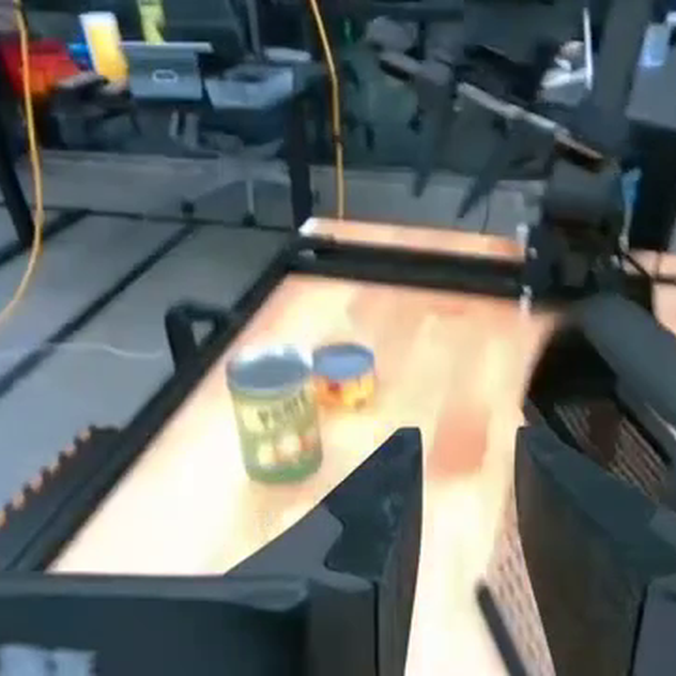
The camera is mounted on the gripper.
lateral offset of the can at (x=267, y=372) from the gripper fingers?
11.8 cm to the left
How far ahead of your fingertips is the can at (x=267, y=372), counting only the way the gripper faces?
32.7 cm
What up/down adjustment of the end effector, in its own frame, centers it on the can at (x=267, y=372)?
12.2 cm down
